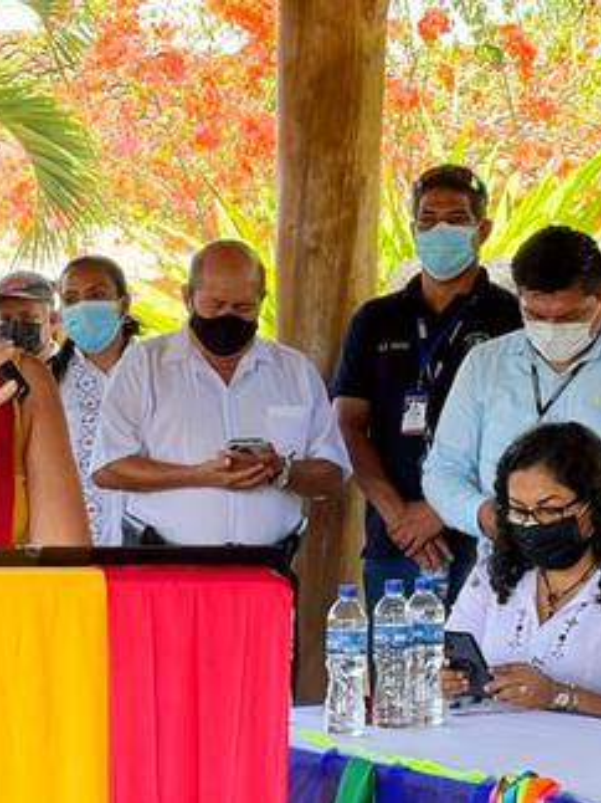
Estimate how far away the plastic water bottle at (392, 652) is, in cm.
480.1
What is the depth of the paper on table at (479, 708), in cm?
496.5
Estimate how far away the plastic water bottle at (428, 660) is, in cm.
485.2
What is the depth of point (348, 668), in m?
4.730
